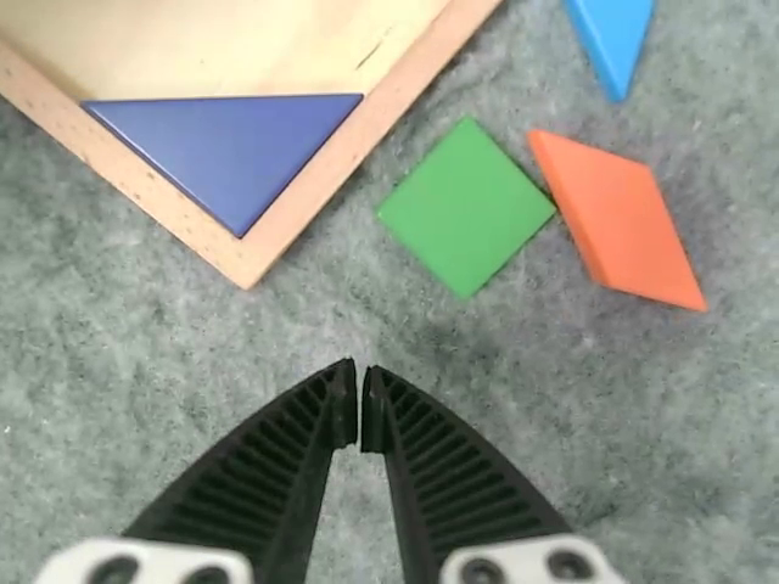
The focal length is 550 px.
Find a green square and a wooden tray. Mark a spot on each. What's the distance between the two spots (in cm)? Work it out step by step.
Green square: at (465, 207), depth ≈ 14.8 cm
Wooden tray: at (330, 164), depth ≈ 14.3 cm
Difference in the image plane ≈ 3.7 cm
Depth difference = 14.8 - 14.3 = 0.5 cm
Distance = sqrt(difference in the image plane^2 + depth difference^2) = sqrt(3.7^2 + 0.5^2) = 3.7 cm
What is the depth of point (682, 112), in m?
0.162
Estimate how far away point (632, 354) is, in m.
0.172
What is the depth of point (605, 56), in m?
0.148
